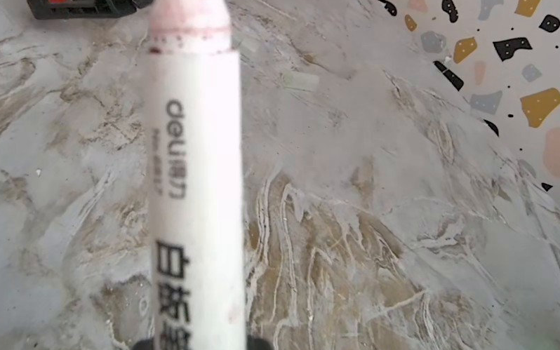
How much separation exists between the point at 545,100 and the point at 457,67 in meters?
0.121

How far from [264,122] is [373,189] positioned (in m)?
0.114

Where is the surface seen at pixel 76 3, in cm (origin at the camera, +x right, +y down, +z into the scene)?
(-12.3, -9.6, 26.2)

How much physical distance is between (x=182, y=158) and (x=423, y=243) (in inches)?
15.93

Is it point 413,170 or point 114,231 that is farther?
point 413,170

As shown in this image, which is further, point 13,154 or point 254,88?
point 254,88

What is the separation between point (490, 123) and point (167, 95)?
761 millimetres

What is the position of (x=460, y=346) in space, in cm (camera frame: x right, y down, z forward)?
(12.8, 11.5, 39.6)

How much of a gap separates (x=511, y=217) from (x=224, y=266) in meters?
0.557

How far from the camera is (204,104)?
0.059 meters

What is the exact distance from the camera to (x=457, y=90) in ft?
2.268

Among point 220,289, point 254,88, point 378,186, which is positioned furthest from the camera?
point 378,186

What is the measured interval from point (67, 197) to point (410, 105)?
43.0 cm

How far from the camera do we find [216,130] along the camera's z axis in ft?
0.199

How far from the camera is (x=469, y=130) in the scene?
0.633 meters

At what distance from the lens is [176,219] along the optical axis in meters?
0.062

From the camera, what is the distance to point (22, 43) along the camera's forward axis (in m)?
0.295

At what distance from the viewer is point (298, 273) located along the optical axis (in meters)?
0.336

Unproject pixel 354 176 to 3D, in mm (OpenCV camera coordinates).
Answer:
(62, -1, 435)

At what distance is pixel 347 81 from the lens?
1.730 feet

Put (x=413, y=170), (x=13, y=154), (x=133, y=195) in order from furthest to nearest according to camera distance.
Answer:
(x=413, y=170), (x=133, y=195), (x=13, y=154)

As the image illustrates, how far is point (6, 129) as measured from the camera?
0.845ft

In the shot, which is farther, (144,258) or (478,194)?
(478,194)
